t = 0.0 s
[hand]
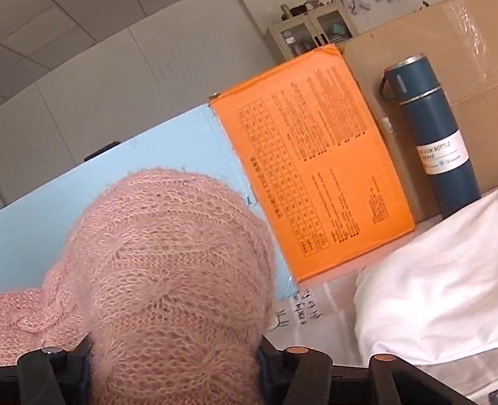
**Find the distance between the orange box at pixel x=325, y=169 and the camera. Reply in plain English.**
Estimated at 54.7 centimetres.

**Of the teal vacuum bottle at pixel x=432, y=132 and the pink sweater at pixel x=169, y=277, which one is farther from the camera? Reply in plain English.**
I think the teal vacuum bottle.

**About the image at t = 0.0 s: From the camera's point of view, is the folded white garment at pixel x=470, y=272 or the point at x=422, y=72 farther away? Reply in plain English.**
I think the point at x=422, y=72.

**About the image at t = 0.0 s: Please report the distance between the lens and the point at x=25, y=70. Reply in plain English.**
Close to 346.6 centimetres.

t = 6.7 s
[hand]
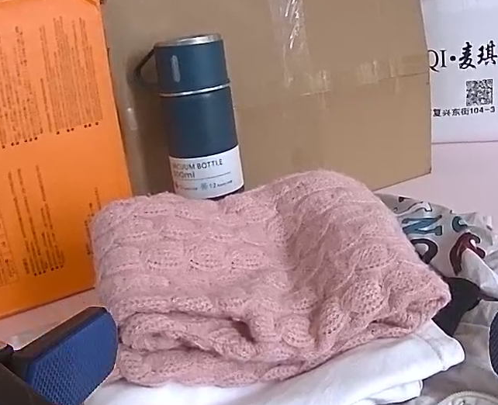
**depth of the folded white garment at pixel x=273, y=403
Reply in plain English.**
It's about 31.3 centimetres away.

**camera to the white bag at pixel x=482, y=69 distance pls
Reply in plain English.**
Maybe 80.1 centimetres.

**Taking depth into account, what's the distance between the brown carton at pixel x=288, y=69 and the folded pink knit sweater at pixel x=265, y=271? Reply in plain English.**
31.4 centimetres

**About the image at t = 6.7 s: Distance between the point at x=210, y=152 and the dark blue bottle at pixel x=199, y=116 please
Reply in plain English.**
Looks like 3.4 centimetres.

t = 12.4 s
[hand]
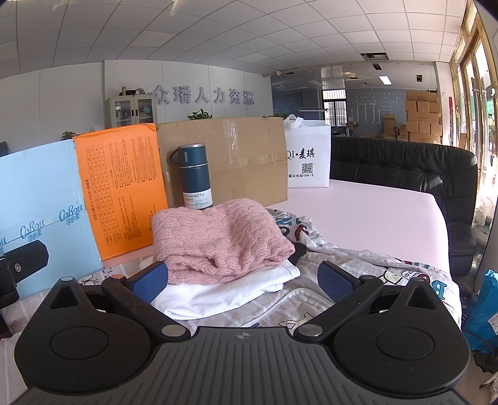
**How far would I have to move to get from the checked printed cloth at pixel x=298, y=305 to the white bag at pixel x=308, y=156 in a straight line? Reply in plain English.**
~65.9 centimetres

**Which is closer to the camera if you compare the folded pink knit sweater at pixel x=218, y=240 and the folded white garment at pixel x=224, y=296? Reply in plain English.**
The folded white garment sits closer.

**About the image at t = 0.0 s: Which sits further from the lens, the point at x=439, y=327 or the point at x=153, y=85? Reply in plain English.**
The point at x=153, y=85, it's more distant.

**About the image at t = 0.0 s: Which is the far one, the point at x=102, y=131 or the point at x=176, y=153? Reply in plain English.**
The point at x=102, y=131 lies farther out.

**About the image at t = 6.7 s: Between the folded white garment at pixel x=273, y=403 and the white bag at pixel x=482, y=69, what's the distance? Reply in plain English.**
About 66.9 centimetres, straight-line.

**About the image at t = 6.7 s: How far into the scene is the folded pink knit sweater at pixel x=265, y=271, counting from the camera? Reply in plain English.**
Somewhere near 37.5 centimetres.

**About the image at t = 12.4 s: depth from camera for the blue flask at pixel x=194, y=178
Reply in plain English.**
Roughly 50.0 centimetres from the viewpoint.

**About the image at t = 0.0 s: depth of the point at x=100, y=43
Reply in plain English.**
389.6 centimetres, roughly.

